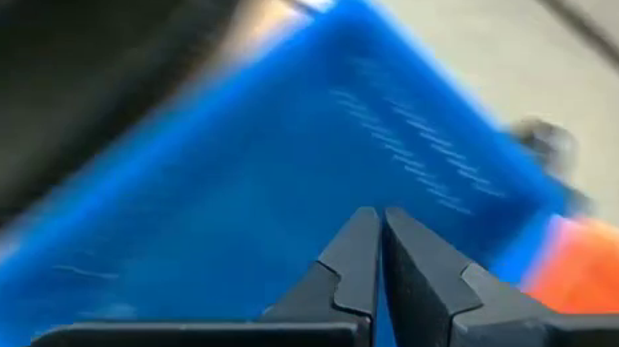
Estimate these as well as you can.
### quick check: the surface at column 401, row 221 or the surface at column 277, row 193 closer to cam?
the surface at column 401, row 221

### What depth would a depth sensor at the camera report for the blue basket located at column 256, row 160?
approx. 22.8 centimeters

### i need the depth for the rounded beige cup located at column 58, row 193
rounded beige cup not visible

